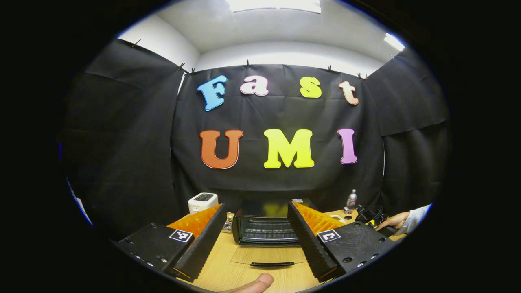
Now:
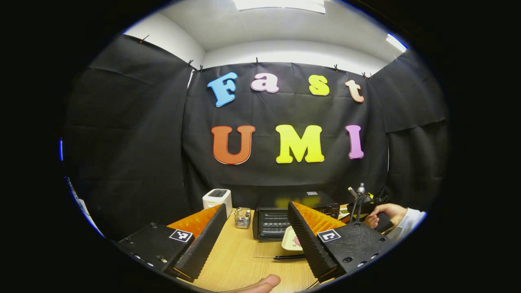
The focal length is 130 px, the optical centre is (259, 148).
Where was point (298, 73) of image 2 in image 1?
[290, 75]
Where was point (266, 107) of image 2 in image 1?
[255, 111]
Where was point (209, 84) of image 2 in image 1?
[199, 88]
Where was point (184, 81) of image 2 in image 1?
[175, 85]
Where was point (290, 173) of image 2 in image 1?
[278, 178]
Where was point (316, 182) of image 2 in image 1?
[305, 188]
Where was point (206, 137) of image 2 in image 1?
[195, 141]
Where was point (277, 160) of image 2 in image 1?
[265, 165]
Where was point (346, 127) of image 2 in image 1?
[339, 131]
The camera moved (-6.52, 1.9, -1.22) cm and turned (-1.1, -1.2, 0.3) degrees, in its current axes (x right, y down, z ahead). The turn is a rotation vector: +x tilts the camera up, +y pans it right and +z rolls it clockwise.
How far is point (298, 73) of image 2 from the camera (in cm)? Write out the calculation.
Match in image 1: (290, 75)
Lens distortion: too large to triangulate
Estimated depth ≈ 89.7 cm
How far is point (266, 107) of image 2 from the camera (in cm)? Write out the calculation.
Match in image 1: (255, 111)
Lens distortion: too large to triangulate
Estimated depth ≈ 89.7 cm
